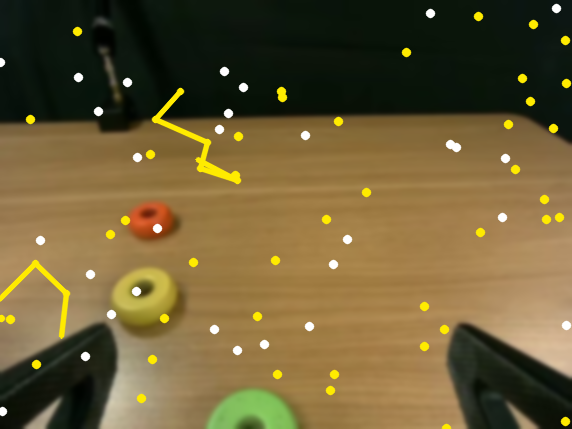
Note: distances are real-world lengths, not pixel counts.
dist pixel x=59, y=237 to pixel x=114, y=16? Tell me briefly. Around 455 mm.
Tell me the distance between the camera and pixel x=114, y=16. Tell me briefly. Approximately 602 mm.
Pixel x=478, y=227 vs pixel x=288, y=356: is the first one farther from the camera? yes
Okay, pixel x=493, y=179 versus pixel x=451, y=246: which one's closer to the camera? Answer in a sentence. It looks like pixel x=451, y=246 is nearer.
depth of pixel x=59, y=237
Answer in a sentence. I'd say 349 mm.
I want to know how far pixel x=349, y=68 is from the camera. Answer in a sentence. I'd say 626 mm.
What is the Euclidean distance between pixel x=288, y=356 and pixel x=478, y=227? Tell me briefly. ~248 mm
